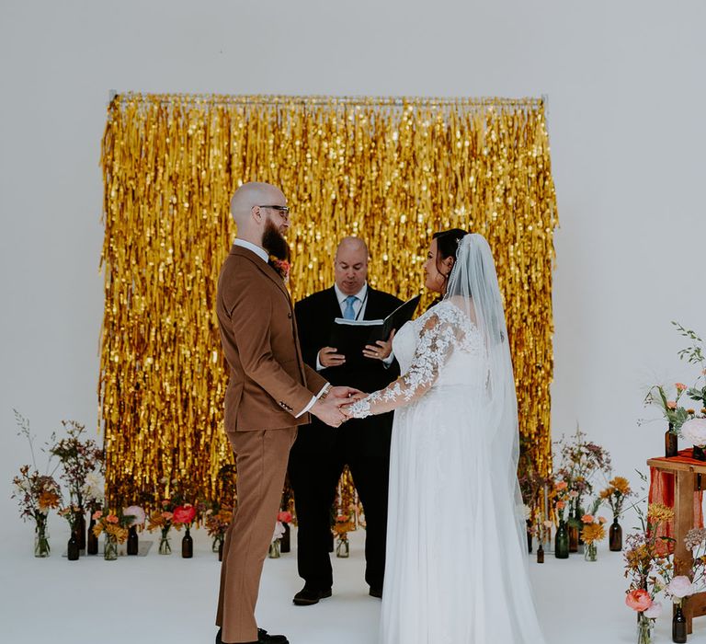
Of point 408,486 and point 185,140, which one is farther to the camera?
point 185,140

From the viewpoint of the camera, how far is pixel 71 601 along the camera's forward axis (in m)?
3.95

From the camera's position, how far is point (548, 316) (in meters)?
4.73

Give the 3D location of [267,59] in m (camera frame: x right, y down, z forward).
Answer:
(-0.54, -1.68, 5.79)

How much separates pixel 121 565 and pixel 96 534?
0.21 meters

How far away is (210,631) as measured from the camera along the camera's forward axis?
3.57 meters

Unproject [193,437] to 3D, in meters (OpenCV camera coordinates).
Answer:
(-0.84, 0.61, 4.77)

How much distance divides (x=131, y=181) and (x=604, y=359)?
320 centimetres

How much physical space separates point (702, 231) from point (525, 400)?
2.02 m

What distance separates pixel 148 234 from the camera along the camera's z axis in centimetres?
470

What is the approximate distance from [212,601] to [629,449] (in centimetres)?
309

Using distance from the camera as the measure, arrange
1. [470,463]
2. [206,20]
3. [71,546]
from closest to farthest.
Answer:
[470,463], [71,546], [206,20]

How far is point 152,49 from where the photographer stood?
5816 millimetres

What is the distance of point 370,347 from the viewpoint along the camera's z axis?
148 inches

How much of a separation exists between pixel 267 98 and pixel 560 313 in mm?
2420

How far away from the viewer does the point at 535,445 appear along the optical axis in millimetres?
4766

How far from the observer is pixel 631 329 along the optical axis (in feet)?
19.4

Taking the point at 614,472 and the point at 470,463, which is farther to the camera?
the point at 614,472

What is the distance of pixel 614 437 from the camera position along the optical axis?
19.3 ft

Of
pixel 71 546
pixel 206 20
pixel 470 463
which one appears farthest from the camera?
pixel 206 20

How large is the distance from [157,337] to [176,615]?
152 centimetres

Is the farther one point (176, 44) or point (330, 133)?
point (176, 44)

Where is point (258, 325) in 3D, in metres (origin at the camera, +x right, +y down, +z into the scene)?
(-0.33, 0.01, 3.15)
